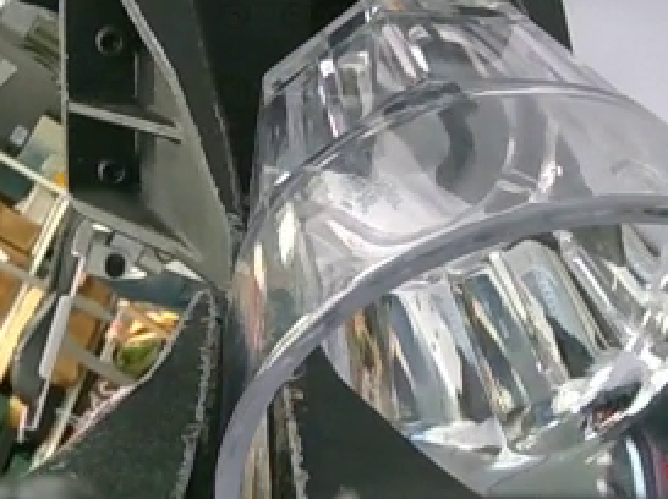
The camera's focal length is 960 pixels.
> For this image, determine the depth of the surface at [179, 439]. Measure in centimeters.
~9.2 centimeters
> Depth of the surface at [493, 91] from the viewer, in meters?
~0.129 meters
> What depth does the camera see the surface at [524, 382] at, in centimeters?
~15.7 centimeters
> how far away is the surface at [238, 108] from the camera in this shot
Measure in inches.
~9.1 inches
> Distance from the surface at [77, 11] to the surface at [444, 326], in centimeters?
~11.0 centimeters
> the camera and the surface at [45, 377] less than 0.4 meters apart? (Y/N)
N
